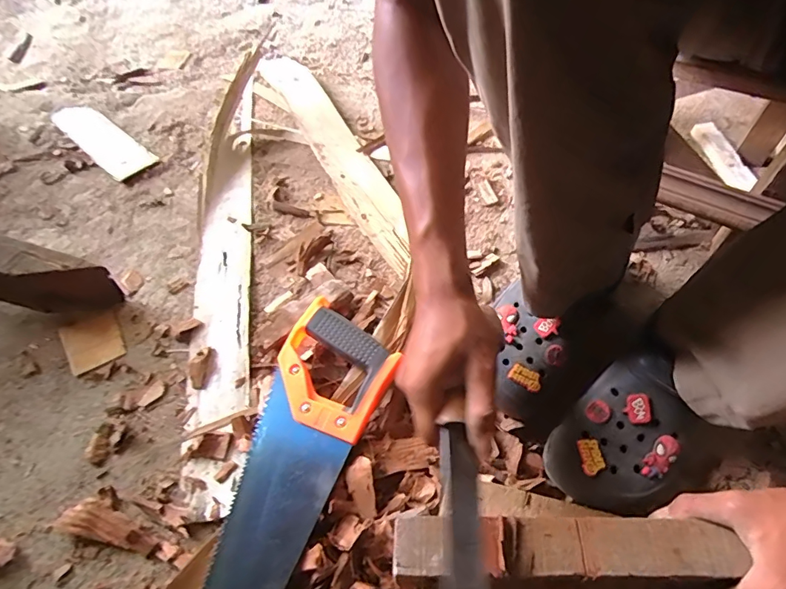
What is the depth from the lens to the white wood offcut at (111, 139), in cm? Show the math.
Opposite edges: (60, 109), (141, 172)
Physical span parallel to the image plane: about 15.1 cm
Span in pixels = sqrt((141 - 60)^2 + (172 - 109)^2) = 103 px
Focal length: about 460 px
Depth = focal length * physical span / span in pixels = 460 * 15.1 / 103 = 67.4 cm
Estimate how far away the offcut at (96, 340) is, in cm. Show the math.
Opposite edges: (63, 351), (122, 333)
Physical span parallel to the image plane: about 6.8 cm
Span in pixels = sqrt((122 - 63)^2 + (351 - 333)^2) = 62 px
Depth = focal length * physical span / span in pixels = 460 * 6.8 / 62 = 50.5 cm
